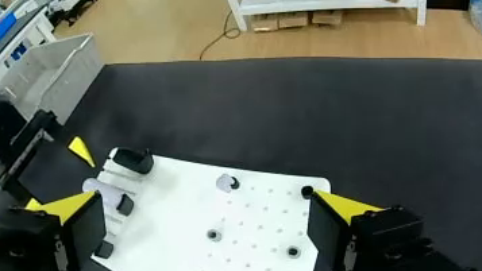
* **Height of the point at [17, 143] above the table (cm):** 12
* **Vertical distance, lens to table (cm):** 27
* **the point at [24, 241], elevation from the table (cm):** 23
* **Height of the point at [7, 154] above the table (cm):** 12
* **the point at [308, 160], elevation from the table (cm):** 0
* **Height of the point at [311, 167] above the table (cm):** 0
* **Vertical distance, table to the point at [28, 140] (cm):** 11
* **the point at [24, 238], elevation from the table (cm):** 23
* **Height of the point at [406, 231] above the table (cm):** 19
